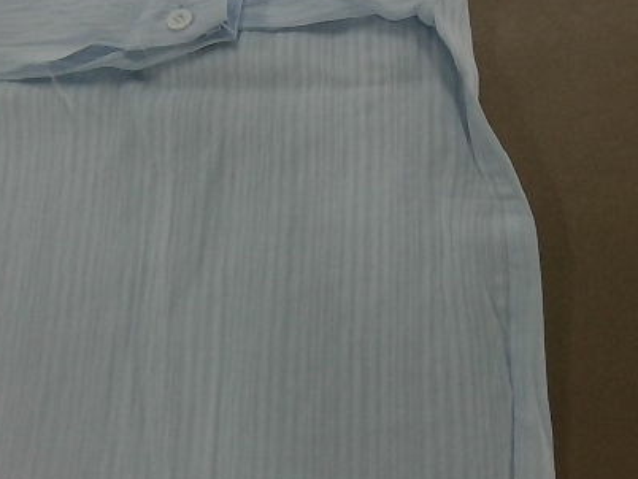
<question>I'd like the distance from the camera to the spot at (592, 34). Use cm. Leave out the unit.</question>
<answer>31.4</answer>
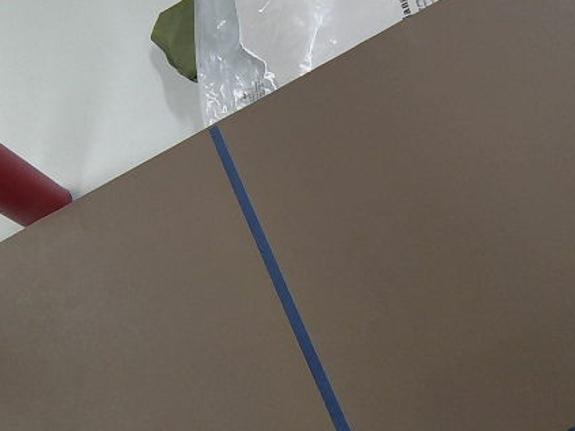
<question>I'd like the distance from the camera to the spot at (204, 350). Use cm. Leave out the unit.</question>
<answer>54.2</answer>
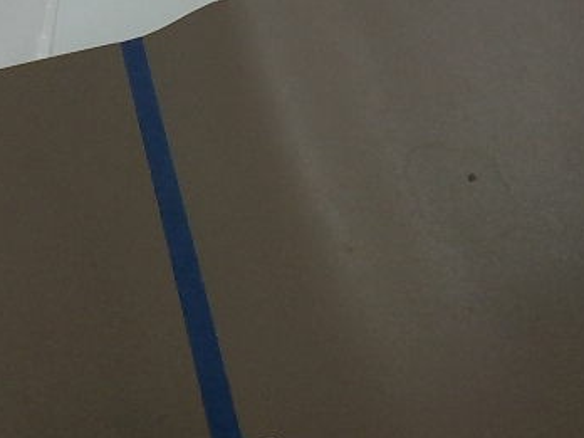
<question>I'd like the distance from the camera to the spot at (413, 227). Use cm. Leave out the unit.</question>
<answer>30.6</answer>
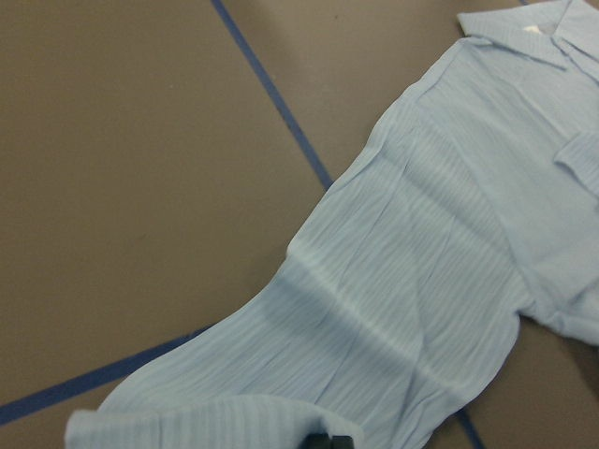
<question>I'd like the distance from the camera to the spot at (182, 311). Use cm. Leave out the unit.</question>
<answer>25.9</answer>
